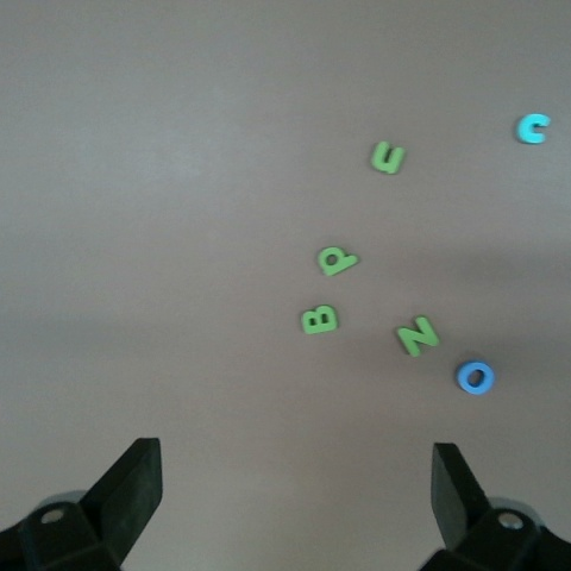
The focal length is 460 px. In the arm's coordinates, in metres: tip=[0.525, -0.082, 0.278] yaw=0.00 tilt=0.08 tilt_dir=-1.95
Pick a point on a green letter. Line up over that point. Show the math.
Green letter: pixel (424, 336)
Spot straight below the gripper: (323, 310)
Offset right in the picture ≈ 0.095 m
Offset up in the picture ≈ -0.026 m
Picture right, in the arm's axes = (cos(yaw), sin(yaw)) = (cos(0.00), sin(0.00)) = (1.000, 0.000)
Picture up, in the arm's axes = (-sin(yaw), cos(yaw)) = (0.000, 1.000)
Move = offset right × picture right + offset up × picture up = 0.095 × (1.000, 0.000) + (-0.026) × (0.000, 1.000) = (0.095, -0.026) m
Goal = tip + move = (0.525, -0.082) + (0.095, -0.026) = (0.620, -0.108) m
Distance to move = √(0.095² + (-0.026)²) = 0.098 m
Lined up before the move (within 0.02 m)? 0.098 ≥ 0.02, so no
